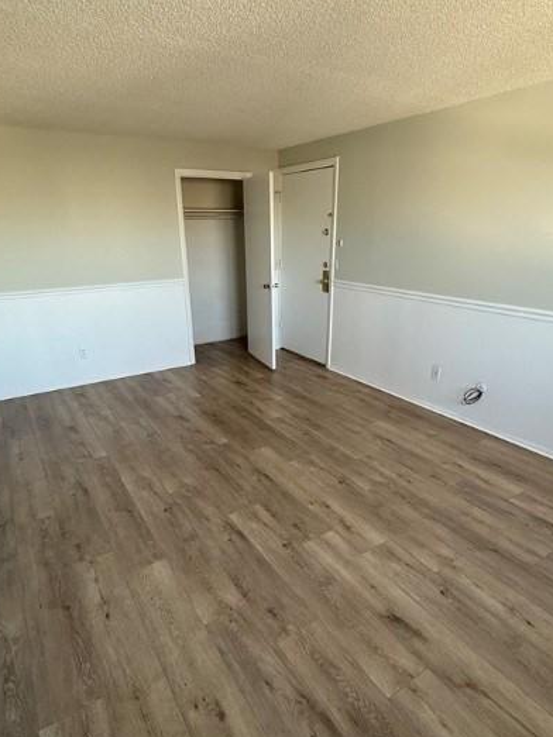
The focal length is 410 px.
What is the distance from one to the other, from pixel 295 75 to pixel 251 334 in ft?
9.43

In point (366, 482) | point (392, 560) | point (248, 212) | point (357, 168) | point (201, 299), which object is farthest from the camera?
point (201, 299)

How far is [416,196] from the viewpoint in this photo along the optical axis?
3.33m

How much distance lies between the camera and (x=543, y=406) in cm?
277

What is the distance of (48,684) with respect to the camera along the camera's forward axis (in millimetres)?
1360

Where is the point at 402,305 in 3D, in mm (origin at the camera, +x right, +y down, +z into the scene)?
(1084, -527, 3595)

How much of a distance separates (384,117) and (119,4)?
228 cm

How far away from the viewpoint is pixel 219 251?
535 centimetres

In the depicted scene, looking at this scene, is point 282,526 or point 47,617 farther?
point 282,526

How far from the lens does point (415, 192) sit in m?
3.34

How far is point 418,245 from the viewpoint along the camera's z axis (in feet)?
11.1

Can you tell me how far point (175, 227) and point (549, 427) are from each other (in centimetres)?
372

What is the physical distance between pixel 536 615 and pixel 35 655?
1960 millimetres

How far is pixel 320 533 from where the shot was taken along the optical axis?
2.07m

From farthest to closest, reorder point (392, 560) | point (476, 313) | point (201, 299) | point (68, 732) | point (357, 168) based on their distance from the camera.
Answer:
point (201, 299)
point (357, 168)
point (476, 313)
point (392, 560)
point (68, 732)

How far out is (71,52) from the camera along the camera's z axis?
2.04 meters

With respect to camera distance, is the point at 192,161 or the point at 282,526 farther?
the point at 192,161

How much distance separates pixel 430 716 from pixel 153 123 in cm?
404

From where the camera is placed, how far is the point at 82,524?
2.14m

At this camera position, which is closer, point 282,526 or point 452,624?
point 452,624

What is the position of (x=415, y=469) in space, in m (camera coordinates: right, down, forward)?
(0.90, 0.67, 2.64)

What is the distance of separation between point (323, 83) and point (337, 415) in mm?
2251

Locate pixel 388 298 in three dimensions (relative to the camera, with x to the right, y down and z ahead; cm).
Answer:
(99, -60, 371)
